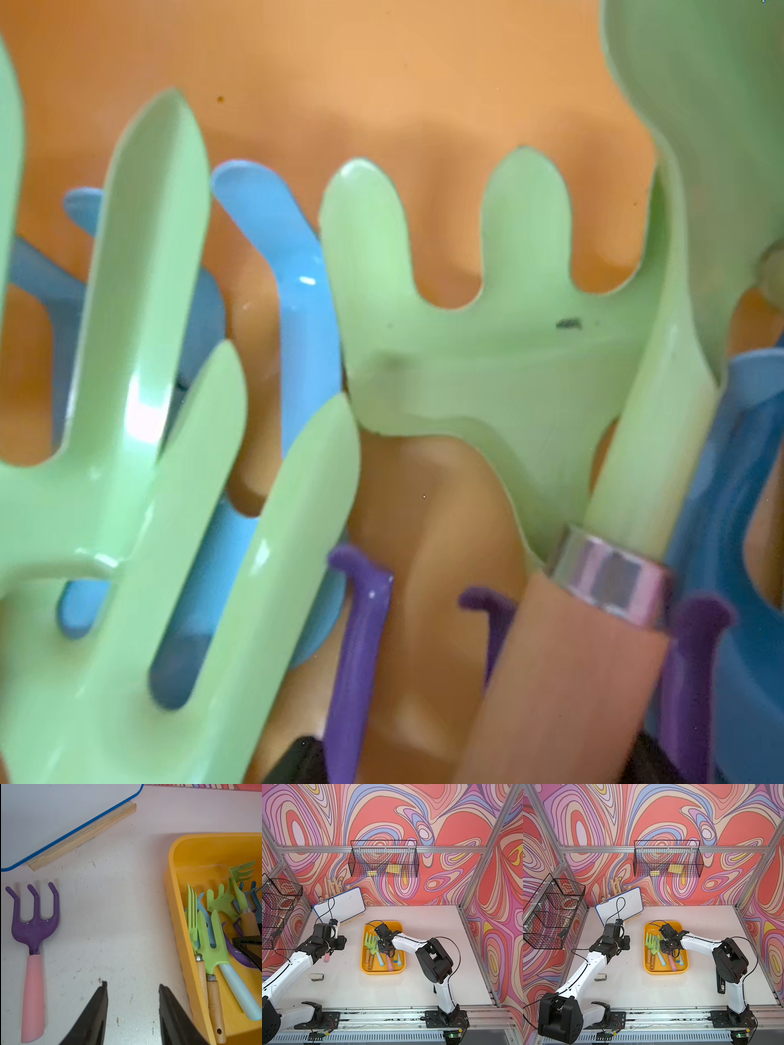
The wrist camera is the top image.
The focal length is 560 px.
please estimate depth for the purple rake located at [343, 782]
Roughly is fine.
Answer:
10 centimetres
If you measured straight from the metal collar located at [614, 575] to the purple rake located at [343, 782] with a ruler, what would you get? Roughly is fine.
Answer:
7 centimetres
